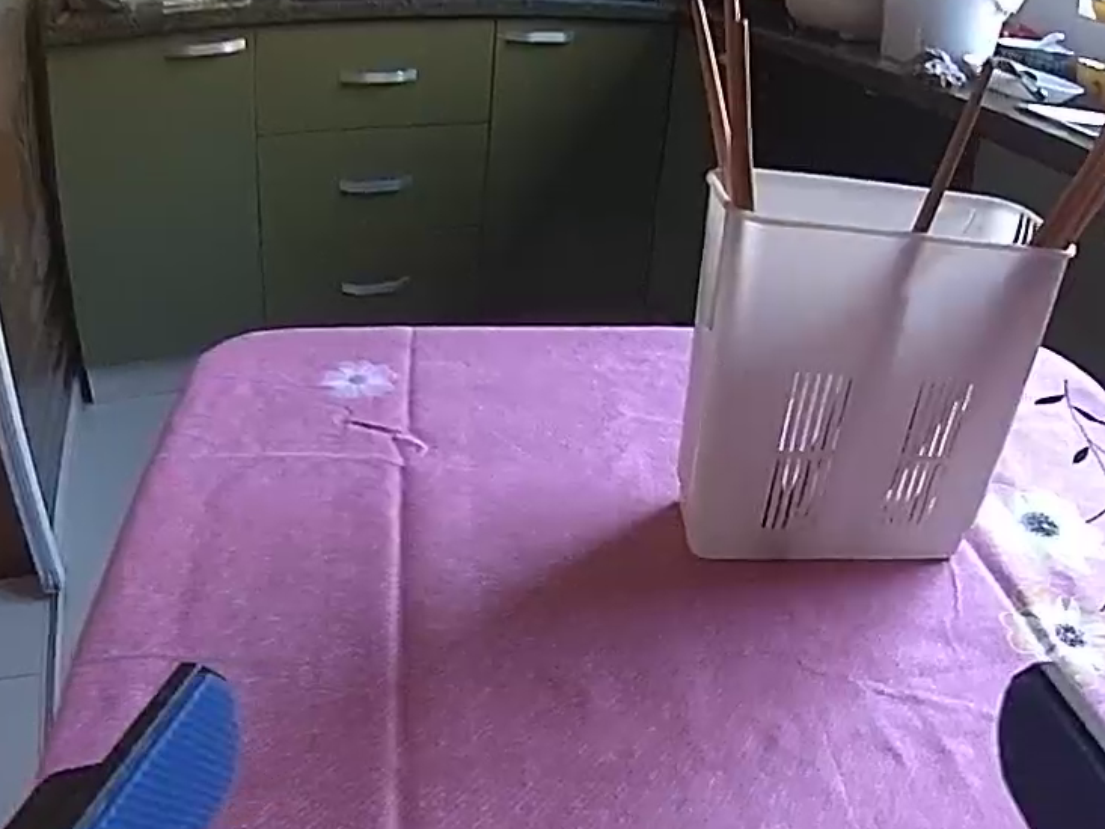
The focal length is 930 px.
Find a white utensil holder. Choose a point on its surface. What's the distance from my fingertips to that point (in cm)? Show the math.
Where the fingertips would meet: pixel (613, 660), depth ≈ 13.1 cm
White utensil holder: pixel (866, 357), depth ≈ 34.9 cm
Ahead = object depth − fingertip depth = 34.9 − 13.1 = 21.8 cm
Right of the fingertips ≈ 9.7 cm
Down from the fingertips ≈ -5.8 cm
Straight-line distance = √(ahead² + right² + down²) = √(21.8² + 9.7² + (-5.8)²) = 24.6 cm
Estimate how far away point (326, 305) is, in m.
1.866
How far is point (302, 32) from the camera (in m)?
1.545
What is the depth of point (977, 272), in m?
0.330
